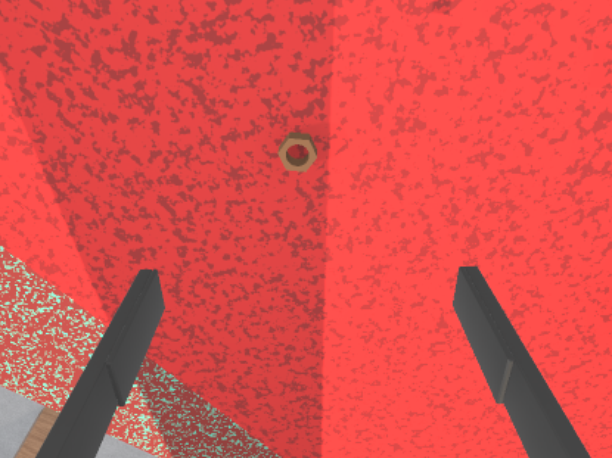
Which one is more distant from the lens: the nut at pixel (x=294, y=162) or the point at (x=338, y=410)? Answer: point at (x=338, y=410)
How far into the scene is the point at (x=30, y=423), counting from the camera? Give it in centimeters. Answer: 184
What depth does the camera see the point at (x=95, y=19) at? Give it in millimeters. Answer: 153
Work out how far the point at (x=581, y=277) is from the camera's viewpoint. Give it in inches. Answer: 8
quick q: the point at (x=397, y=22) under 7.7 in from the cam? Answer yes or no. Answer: Yes
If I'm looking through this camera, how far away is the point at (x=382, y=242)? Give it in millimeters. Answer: 199
